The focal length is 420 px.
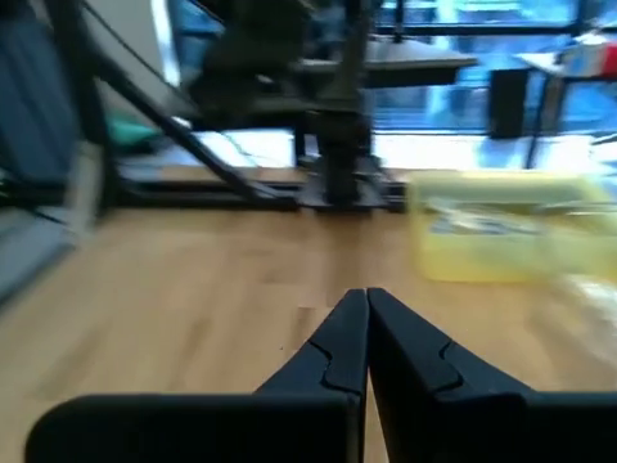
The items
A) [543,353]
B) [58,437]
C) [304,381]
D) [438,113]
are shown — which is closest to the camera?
[58,437]

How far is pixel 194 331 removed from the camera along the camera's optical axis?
16.62 inches

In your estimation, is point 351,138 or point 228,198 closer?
point 351,138

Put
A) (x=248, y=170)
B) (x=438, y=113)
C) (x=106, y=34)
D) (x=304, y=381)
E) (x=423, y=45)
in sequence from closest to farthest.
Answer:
(x=304, y=381) < (x=106, y=34) < (x=248, y=170) < (x=423, y=45) < (x=438, y=113)

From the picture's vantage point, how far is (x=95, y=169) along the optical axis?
620mm

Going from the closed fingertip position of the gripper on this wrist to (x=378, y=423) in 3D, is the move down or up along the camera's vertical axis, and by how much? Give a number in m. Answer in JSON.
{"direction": "down", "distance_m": 0.131}

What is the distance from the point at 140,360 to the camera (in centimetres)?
39.2

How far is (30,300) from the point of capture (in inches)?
18.68

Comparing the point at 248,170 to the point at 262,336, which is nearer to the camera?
the point at 262,336

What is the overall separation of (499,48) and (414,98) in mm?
725

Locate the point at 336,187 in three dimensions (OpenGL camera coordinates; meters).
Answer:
(0.042, 0.066, -0.616)

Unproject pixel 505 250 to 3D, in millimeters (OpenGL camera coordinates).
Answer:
(214, -20, -439)

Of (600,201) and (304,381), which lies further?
(600,201)

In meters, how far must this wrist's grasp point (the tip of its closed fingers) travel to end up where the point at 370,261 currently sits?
0.41

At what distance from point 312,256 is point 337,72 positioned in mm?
251

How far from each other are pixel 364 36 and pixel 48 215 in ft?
1.84

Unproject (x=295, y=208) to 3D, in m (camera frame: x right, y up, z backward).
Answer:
(-0.019, 0.035, -0.640)

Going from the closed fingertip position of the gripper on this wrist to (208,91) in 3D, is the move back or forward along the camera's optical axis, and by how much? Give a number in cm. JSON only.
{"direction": "forward", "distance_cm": 19.5}

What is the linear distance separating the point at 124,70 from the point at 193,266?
0.953 feet

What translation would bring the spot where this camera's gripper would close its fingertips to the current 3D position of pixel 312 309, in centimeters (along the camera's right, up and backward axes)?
(-1.2, -6.4, -33.4)

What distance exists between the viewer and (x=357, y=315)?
0.280 ft

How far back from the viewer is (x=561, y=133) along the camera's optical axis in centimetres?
333.7

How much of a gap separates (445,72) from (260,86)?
83.3cm

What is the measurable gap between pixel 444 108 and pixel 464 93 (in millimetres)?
197

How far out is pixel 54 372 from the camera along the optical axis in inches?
15.09

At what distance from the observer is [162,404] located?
0.04m

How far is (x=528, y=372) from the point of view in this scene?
0.35 metres
